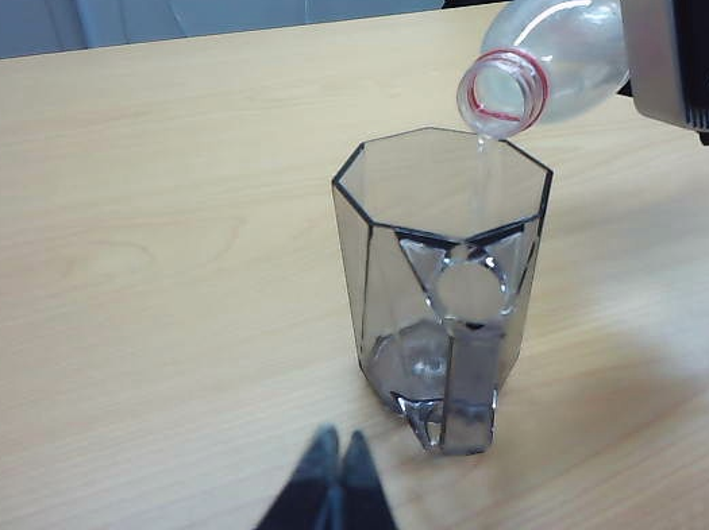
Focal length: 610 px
Operator: How much do the fingers need to go left or right to get in line with the bottle (centimetres)? Number only. Count right as positive.
Robot: +6.7
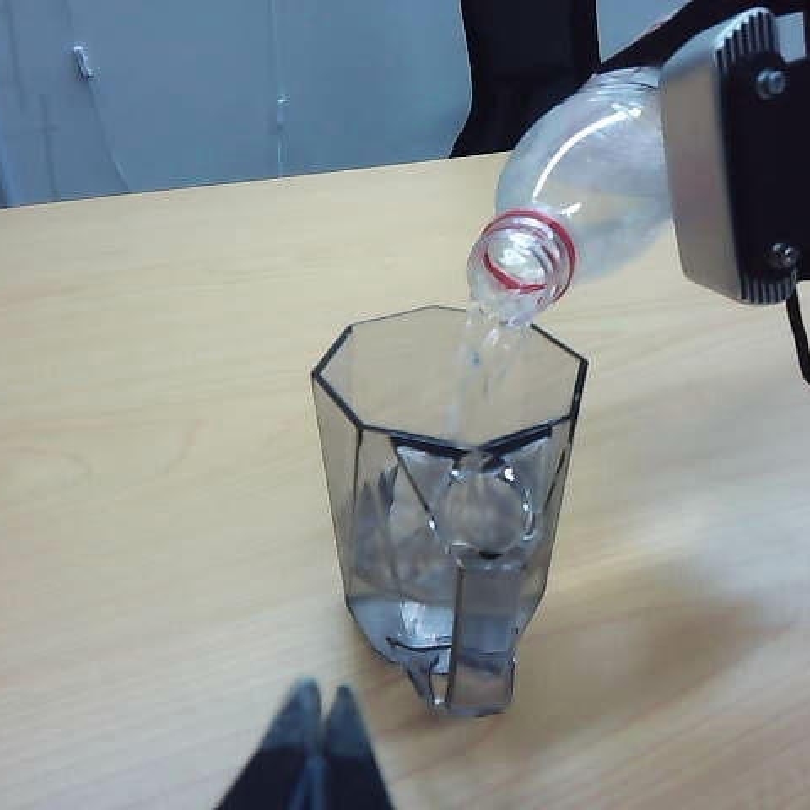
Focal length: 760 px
Operator: How much do the fingers need to go left or right to get in line with the bottle (centimetres)? Number only. Count right as positive.
Robot: +6.6
